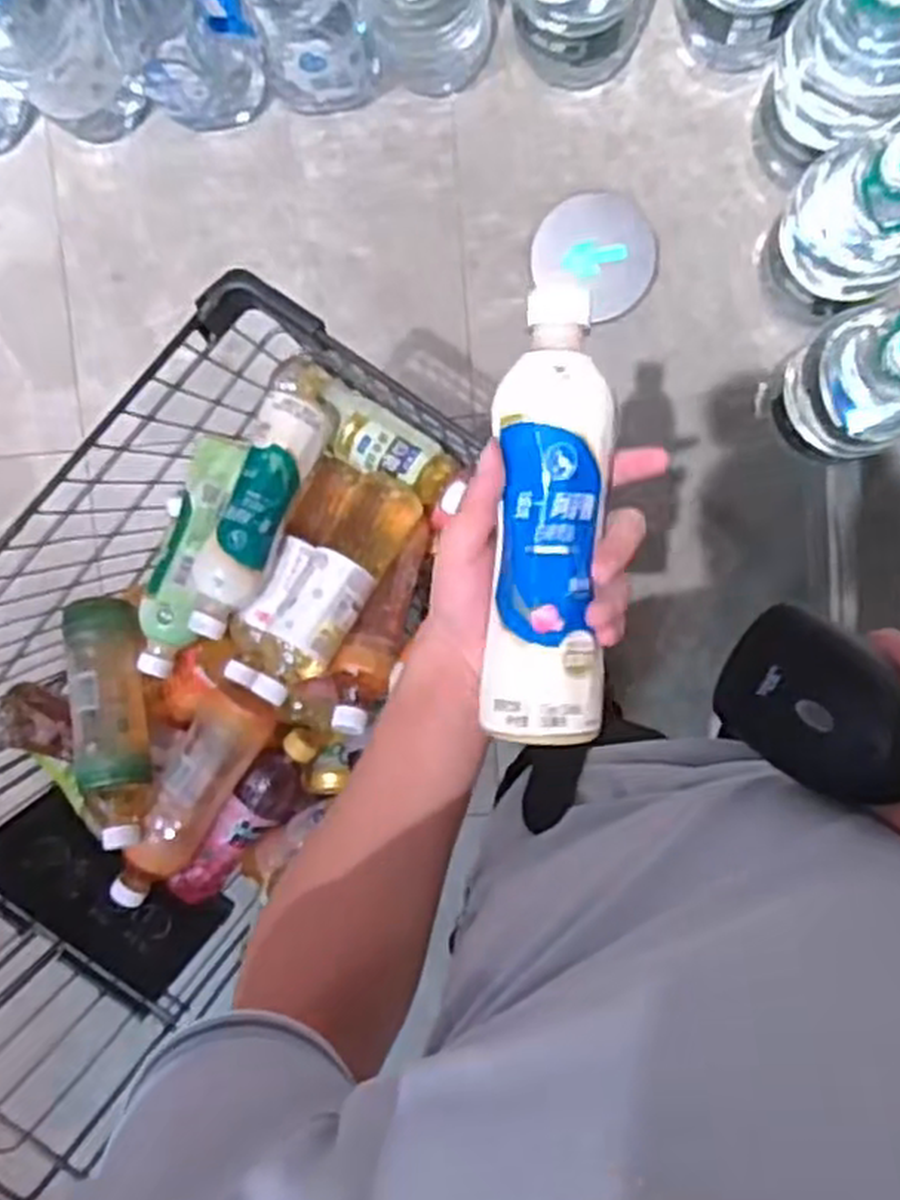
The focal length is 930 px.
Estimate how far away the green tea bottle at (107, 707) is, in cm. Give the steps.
Endpoints: (96, 597), (120, 851)
Physical span ~ 23.4 cm
Span in the image = sqrt((120 - 96)**2 + (851 - 597)**2) = 255 px
Distance from the camera = focal length * physical span / span in the image = 930 * 23.4 / 255 = 85.3 cm
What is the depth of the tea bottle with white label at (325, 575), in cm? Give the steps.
Endpoints: (408, 486), (258, 693)
Physical span ~ 23.0 cm
Span in the image = sqrt((408 - 258)**2 + (693 - 486)**2) = 256 px
Distance from the camera = focal length * physical span / span in the image = 930 * 23.0 / 256 = 83.6 cm
